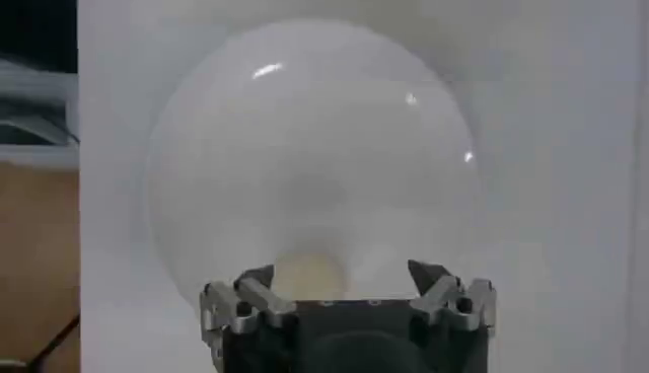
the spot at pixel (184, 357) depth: 320 mm
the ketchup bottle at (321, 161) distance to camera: no ketchup bottle in view
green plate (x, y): not in this picture
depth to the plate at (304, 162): 326 mm
